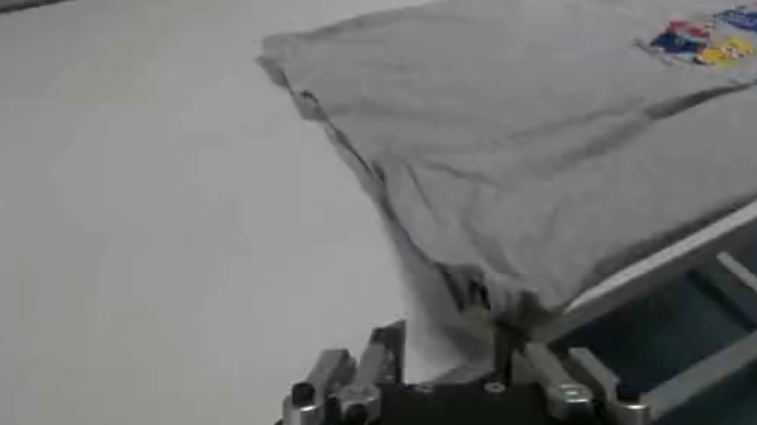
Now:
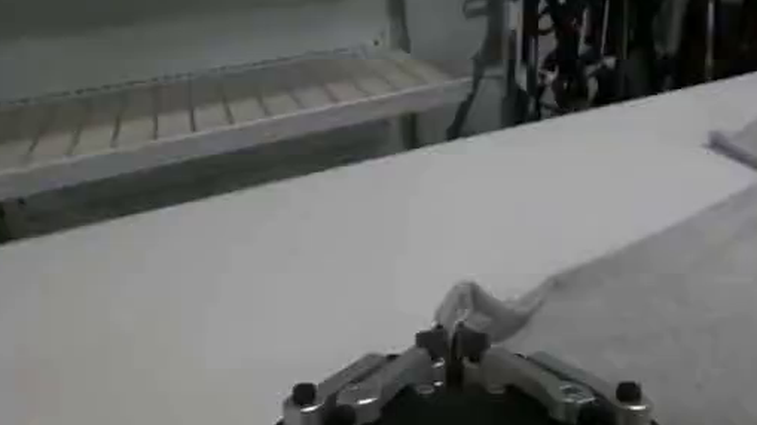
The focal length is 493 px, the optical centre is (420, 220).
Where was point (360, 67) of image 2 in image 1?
out of view
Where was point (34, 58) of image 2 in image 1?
out of view
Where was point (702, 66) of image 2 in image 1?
out of view
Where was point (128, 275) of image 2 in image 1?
[86, 10]
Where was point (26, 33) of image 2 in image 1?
out of view
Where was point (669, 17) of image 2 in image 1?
out of view
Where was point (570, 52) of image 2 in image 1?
out of view
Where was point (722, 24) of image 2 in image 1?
out of view
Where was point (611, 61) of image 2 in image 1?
out of view
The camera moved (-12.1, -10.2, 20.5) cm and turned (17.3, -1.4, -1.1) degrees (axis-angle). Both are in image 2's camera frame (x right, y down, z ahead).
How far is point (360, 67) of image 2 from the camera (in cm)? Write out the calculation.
In image 1: out of view, so can't triangulate
Depth by eye: about 104.6 cm
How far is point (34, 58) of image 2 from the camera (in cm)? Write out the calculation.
In image 1: out of view, so can't triangulate
Depth by eye: about 92.2 cm
